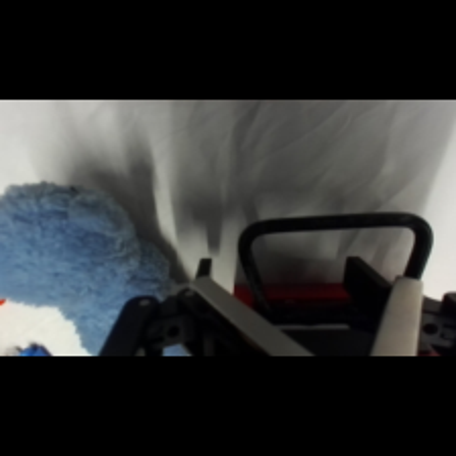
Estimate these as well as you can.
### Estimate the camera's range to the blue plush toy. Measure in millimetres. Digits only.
106

